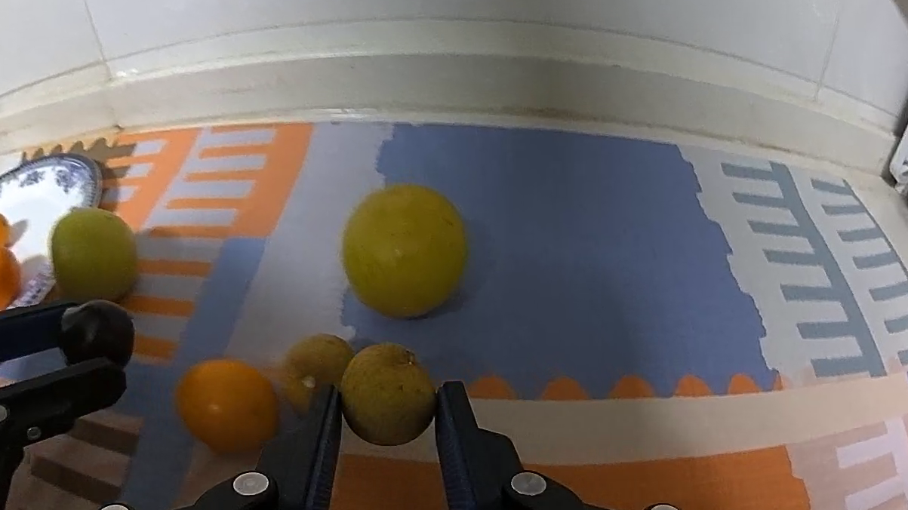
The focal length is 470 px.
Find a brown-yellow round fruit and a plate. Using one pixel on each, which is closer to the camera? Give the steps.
Brown-yellow round fruit: pixel (386, 390), depth: about 11.1 cm
Plate: pixel (38, 192), depth: about 27.8 cm
Compare the depths: 11.1 < 27.8
Answer: brown-yellow round fruit
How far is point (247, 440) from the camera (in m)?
0.138
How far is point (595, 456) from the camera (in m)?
0.140
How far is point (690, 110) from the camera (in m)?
0.264
